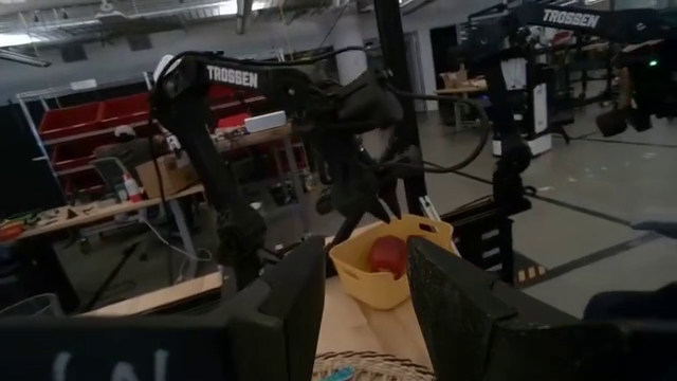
Could you check if the surface at (253, 40) is closer to the camera than 7.1 m?
yes
i need the depth for the surface at (614, 257)
In metres, please.
1.89 m
The surface at (568, 272) — depth? In metres, please.
1.84 m
How far off is the surface at (458, 24) from whoever took this picture? In metres, please.
4.85 m
Find the depth of the surface at (414, 213). In metres, please.
0.70 m
Of the surface at (150, 196) and the surface at (161, 41), which lies nearer to the camera?
the surface at (150, 196)
Can you estimate how far the surface at (414, 213) is from the surface at (614, 257)? In metres, please.
1.84 m
